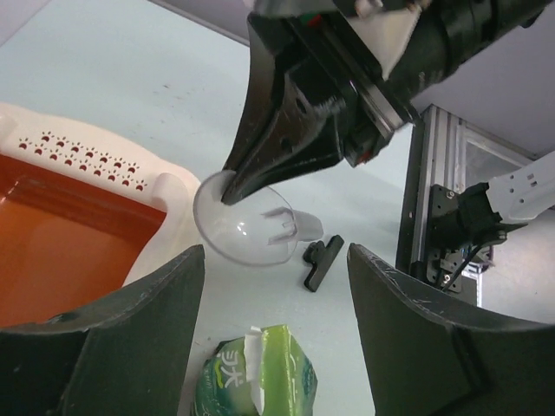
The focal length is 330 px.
- If the screen darkens row by row starting at the top, which of the black clip or the green pouch goes dark first?
a) the black clip b) the green pouch
- a)
- In the camera image, which side of the black clip, right or left, is the one nearer the gripper?
a) right b) left
- b)
- If the image is revealed gradually from the bottom up, which of the green pouch or the black clip appears first?
a) the black clip b) the green pouch
- b)
- If a sensor reports each object's distance from the lens in meters, which reading would be higher, the green pouch or the black clip?
a) the green pouch b) the black clip
- b)
